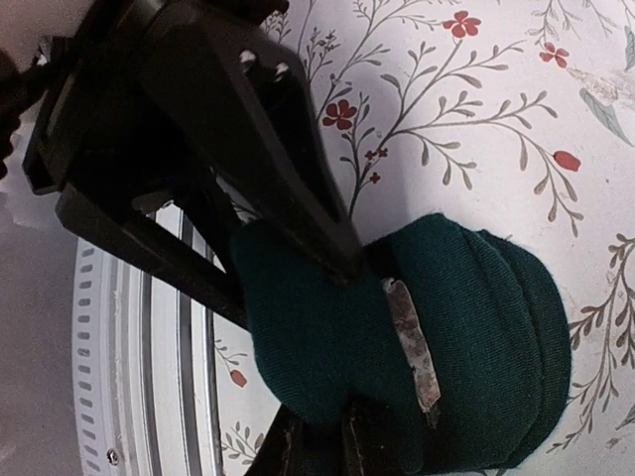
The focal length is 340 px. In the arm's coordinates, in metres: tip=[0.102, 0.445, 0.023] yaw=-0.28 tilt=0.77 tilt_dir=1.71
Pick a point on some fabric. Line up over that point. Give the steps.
Fabric: at (327, 347)
Where the gripper would land: (323, 408)
Error right in the image ≈ 0.008 m
Error up in the image ≈ 0.021 m
Image right, in the arm's axes = (cos(yaw), sin(yaw)) = (cos(-0.28), sin(-0.28)) = (0.961, -0.276)
Image up, in the arm's axes = (-sin(yaw), cos(yaw)) = (0.276, 0.961)
Move = error right · image right + error up · image up = 0.008 · (0.961, -0.276) + 0.021 · (0.276, 0.961) = (0.013, 0.018) m
Target = tip + move = (0.102, 0.445) + (0.013, 0.018) = (0.115, 0.463) m
Distance to move = √(0.013² + 0.018²) = 0.022 m
Lined up to begin with (within 0.02 m)? 0.022 ≥ 0.02, so no
